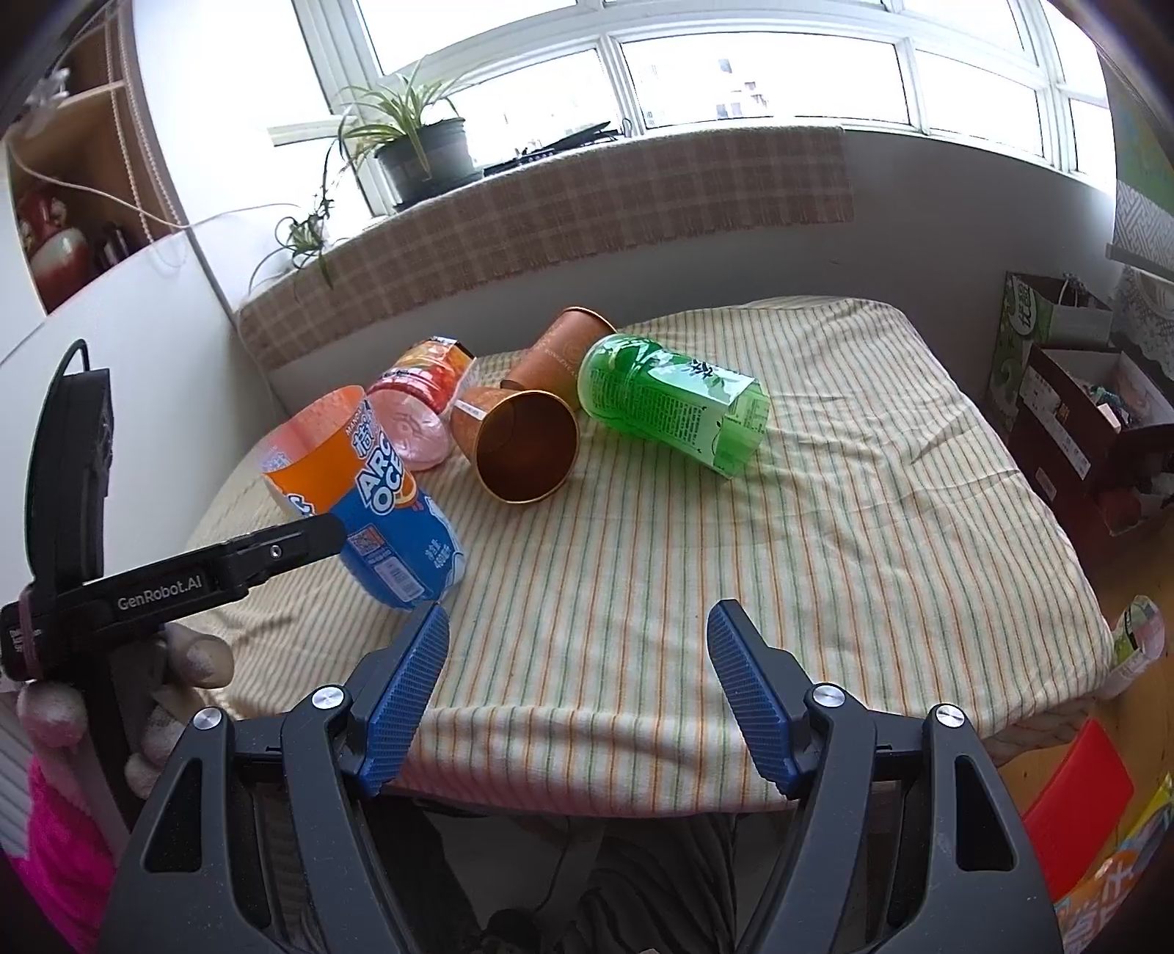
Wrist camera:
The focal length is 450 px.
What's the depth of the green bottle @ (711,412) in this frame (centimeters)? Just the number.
23.2
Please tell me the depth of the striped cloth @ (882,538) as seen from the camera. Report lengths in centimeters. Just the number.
19.8
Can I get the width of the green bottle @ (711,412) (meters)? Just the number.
0.055
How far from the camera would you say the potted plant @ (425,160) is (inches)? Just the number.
19.8
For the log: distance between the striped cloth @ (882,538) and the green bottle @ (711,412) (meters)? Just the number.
0.116
